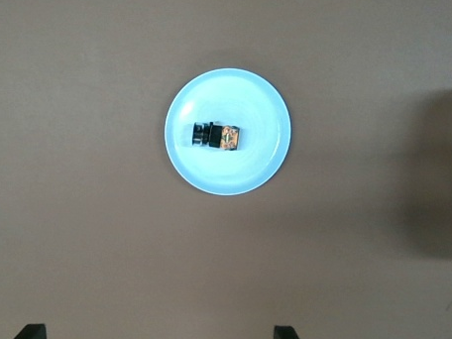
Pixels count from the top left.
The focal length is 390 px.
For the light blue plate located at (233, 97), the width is one hundred eighty-seven millimetres.
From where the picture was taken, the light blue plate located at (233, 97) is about five hundred sixty-eight millimetres away.
